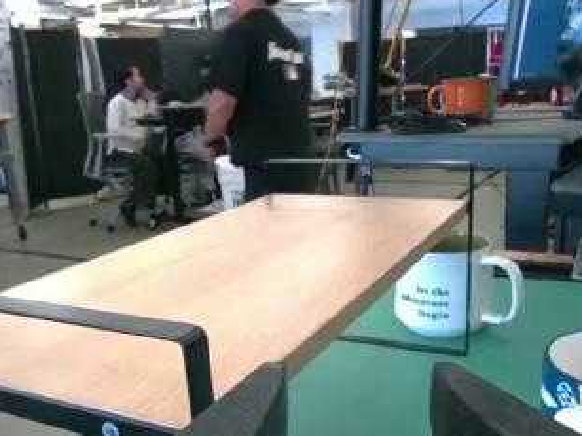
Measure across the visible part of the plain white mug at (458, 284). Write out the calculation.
Actual size: about 9.2 cm
Edge pixels: (458, 236), (458, 334)
Size in pixels = 334 - 236 = 98 px
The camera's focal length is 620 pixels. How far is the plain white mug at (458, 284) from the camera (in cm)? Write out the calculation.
Depth = focal length * actual size / size in pixels = 620 * 9.2 / 98 = 58.2 cm
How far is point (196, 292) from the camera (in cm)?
32.9
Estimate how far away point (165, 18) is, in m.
4.580
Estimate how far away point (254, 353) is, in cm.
25.2
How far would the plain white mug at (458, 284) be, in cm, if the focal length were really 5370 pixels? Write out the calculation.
Depth = focal length * actual size / size in pixels = 5370 * 9.2 / 98 = 504.1 cm
